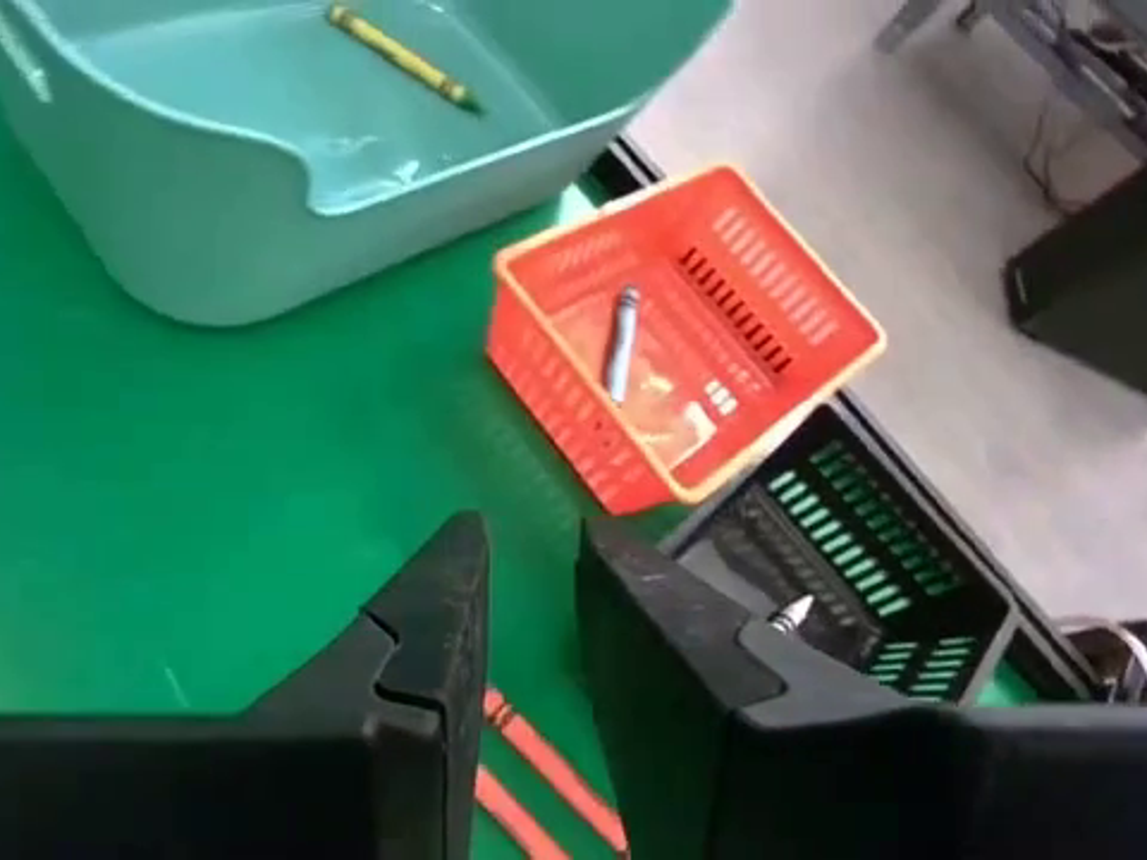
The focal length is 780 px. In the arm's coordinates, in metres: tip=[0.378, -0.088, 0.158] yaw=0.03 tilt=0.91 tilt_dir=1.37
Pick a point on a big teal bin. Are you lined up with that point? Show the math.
Big teal bin: at (256, 163)
Spot straight below the gripper: (359, 725)
Error right in the picture ≈ -0.053 m
Error up in the picture ≈ 0.118 m
Picture right, in the arm's axes = (cos(yaw), sin(yaw)) = (cos(0.03), sin(0.03)) = (1.000, 0.030)
Picture up, in the arm's axes = (-sin(yaw), cos(yaw)) = (-0.030, 1.000)
Move = error right × picture right + error up × picture up = -0.053 × (1.000, 0.030) + 0.118 × (-0.030, 1.000) = (-0.057, 0.116) m
New position = tip + move = (0.378, -0.088) + (-0.057, 0.116) = (0.321, 0.028) m
Distance to move = √((-0.057)² + 0.116²) = 0.129 m
Lined up (within 0.02 m)? 0.129 ≥ 0.02, so no
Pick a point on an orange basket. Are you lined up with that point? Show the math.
Orange basket: at (756, 335)
Spot straight below the gripper: (359, 725)
Error right in the picture ≈ 0.179 m
Error up in the picture ≈ 0.186 m
Picture right, in the arm's axes = (cos(yaw), sin(yaw)) = (cos(0.03), sin(0.03)) = (1.000, 0.030)
Picture up, in the arm's axes = (-sin(yaw), cos(yaw)) = (-0.030, 1.000)
Move = error right × picture right + error up × picture up = 0.179 × (1.000, 0.030) + 0.186 × (-0.030, 1.000) = (0.173, 0.191) m
New position = tip + move = (0.378, -0.088) + (0.173, 0.191) = (0.551, 0.103) m
Distance to move = √(0.173² + 0.191²) = 0.258 m
Lined up (within 0.02 m)? 0.258 ≥ 0.02, so no
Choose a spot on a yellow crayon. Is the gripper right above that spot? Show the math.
Yellow crayon: at (464, 103)
Spot straight below the gripper: (359, 725)
Error right in the picture ≈ 0.029 m
Error up in the picture ≈ 0.297 m
Picture right, in the arm's axes = (cos(yaw), sin(yaw)) = (cos(0.03), sin(0.03)) = (1.000, 0.030)
Picture up, in the arm's axes = (-sin(yaw), cos(yaw)) = (-0.030, 1.000)
Move = error right × picture right + error up × picture up = 0.029 × (1.000, 0.030) + 0.297 × (-0.030, 1.000) = (0.020, 0.298) m
New position = tip + move = (0.378, -0.088) + (0.020, 0.298) = (0.398, 0.210) m
Distance to move = √(0.020² + 0.298²) = 0.299 m
Lined up (within 0.02 m)? 0.299 ≥ 0.02, so no
